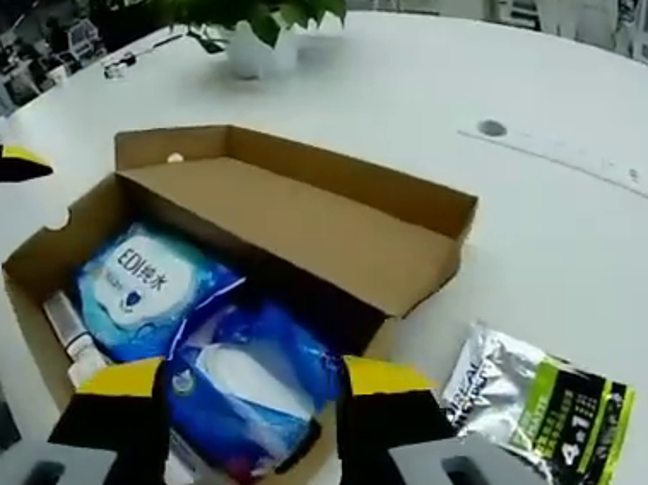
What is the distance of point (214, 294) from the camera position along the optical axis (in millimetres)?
226

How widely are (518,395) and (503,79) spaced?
0.514 metres

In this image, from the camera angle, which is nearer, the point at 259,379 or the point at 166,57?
the point at 259,379

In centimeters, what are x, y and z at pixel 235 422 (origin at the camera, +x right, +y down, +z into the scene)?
(-4.3, 9.8, 17.2)

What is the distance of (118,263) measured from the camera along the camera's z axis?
0.280 metres

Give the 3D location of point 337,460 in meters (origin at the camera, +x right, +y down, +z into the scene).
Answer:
(0.015, 0.139, 0.200)

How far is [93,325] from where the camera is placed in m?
0.243

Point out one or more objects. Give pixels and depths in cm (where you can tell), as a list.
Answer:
- table (590,245)
- soft blue pack (248,390): 18.5 cm
- box (317,227): 26.0 cm

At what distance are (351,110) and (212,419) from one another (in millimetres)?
444

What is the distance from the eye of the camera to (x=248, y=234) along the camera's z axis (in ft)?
0.733

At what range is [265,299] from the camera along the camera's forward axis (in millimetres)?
227

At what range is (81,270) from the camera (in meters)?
0.296

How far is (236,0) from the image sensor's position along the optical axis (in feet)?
1.573

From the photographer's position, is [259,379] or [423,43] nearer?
[259,379]

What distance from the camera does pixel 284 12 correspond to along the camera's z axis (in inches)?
19.93

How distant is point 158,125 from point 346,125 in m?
0.348

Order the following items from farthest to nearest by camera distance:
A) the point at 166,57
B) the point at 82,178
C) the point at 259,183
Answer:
the point at 166,57 > the point at 82,178 > the point at 259,183

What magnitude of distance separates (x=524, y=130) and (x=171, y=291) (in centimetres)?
45.1
